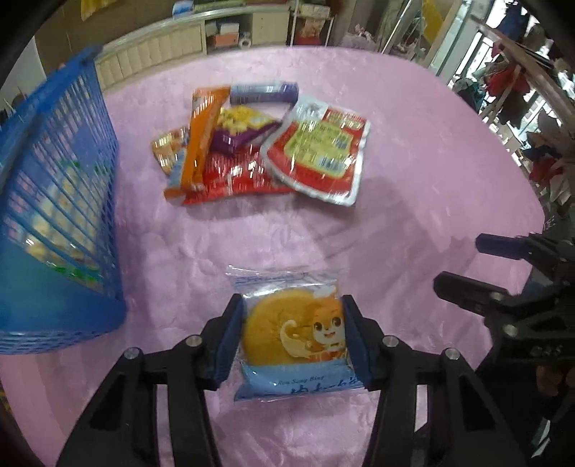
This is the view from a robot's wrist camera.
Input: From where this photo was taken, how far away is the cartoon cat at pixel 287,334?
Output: 99 millimetres
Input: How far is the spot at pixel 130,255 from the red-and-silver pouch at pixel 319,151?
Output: 179 millimetres
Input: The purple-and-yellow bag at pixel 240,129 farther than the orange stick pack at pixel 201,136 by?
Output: 24 millimetres
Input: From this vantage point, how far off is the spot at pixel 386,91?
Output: 265 millimetres
